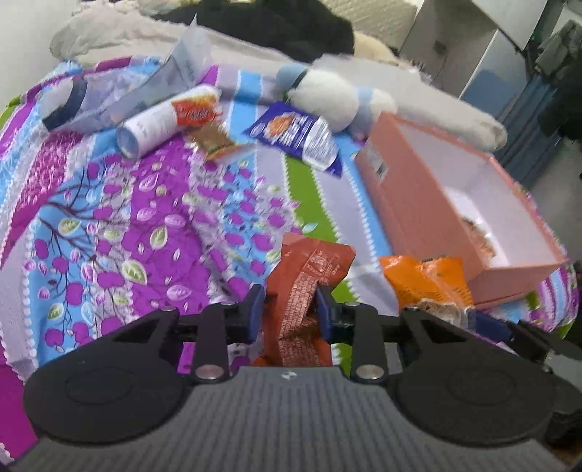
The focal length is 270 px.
what depth is the spot at pixel <320, 263> at
(Unit: millimeters)
=> about 170 millimetres
So is the spot at pixel <132, 207> further from the camera than 700 millimetres, would you say? (Y/N)
=> N
Compute the norm of the vector from the spot at pixel <132, 207> to the spot at pixel <320, 263>. (Unit: millimeters)
=> about 223 millimetres
Which is further off, the spot at pixel <86, 133> or the spot at pixel <442, 286>?
=> the spot at pixel <86, 133>
